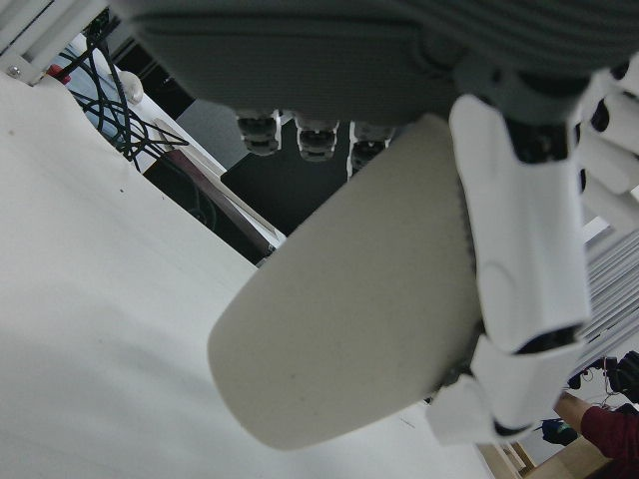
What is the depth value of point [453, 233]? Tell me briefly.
Somewhere near 4.0 inches.
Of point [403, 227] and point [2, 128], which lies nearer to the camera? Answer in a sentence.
Point [403, 227] is nearer.
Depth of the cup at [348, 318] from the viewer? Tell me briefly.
4.5 inches from the camera.
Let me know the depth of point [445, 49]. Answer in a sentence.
That's 3.0 inches.
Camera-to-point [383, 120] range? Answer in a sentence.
Point [383, 120] sits about 3.9 inches away.
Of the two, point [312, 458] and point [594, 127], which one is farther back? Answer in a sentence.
Point [312, 458] is further.
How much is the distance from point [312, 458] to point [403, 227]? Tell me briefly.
About 14.7 inches.
